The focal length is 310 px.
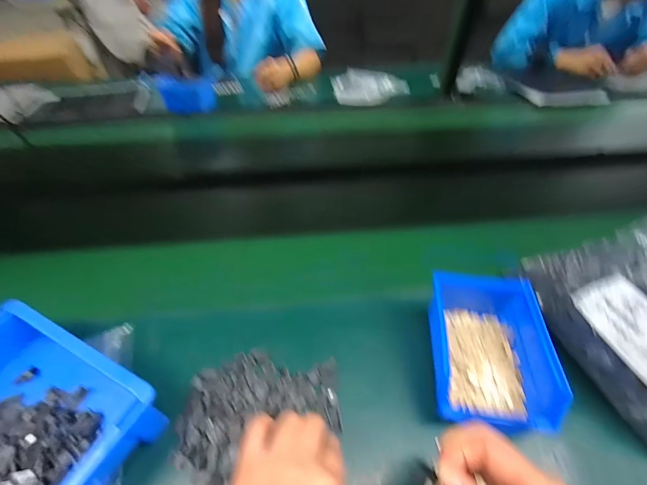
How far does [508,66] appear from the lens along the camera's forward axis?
47.72 inches

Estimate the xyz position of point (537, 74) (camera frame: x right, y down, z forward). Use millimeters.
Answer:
(847, -665, 1223)

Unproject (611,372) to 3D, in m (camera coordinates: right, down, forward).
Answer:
(0.293, 0.132, 0.313)

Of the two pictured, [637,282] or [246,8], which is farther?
[246,8]

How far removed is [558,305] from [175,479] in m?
0.45

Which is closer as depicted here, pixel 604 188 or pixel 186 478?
pixel 186 478

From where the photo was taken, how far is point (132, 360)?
0.35m

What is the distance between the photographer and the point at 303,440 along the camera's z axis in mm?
229

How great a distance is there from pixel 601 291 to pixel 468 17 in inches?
29.64

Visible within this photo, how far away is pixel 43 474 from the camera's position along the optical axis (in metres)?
0.27

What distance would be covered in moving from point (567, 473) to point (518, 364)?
9.9cm

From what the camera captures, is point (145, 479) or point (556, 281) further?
point (556, 281)

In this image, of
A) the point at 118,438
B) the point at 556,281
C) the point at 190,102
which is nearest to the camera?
the point at 118,438

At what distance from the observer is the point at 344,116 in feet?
2.86

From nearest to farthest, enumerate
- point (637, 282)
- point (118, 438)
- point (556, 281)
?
point (118, 438) → point (637, 282) → point (556, 281)

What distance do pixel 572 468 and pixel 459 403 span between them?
0.11m

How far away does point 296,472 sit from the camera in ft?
0.68

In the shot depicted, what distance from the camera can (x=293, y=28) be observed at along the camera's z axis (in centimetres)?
109.4

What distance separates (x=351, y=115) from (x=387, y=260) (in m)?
0.45

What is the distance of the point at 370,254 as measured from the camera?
704 millimetres

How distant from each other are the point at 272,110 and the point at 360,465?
87.4 centimetres

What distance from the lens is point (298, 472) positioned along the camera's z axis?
206 millimetres

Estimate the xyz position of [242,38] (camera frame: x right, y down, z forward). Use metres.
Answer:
(-0.296, -0.748, 1.133)
